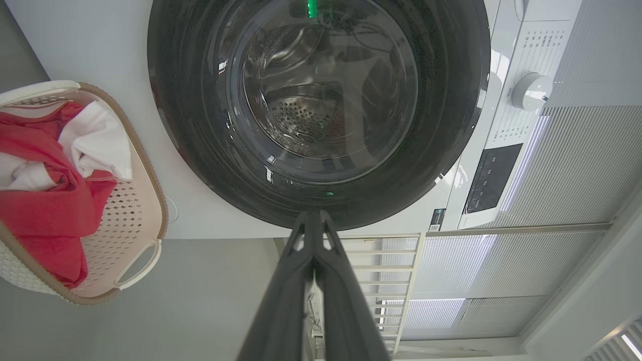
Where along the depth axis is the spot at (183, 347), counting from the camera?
Around 73.9cm.
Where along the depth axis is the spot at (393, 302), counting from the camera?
Around 234.1cm.
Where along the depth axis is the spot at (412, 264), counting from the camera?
Around 196.6cm.
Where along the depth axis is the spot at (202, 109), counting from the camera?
Around 39.0cm.
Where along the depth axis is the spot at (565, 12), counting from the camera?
Around 32.9cm.
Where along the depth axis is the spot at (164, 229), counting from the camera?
Around 49.0cm.
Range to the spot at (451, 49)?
The spot at (451, 49) sits about 33.1cm away.
